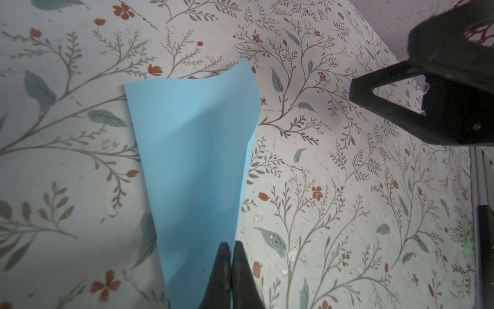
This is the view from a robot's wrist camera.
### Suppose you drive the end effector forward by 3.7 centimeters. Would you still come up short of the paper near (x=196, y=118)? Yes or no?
yes

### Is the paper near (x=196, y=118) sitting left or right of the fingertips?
left

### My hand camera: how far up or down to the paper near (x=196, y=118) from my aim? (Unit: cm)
up 4.7 centimeters

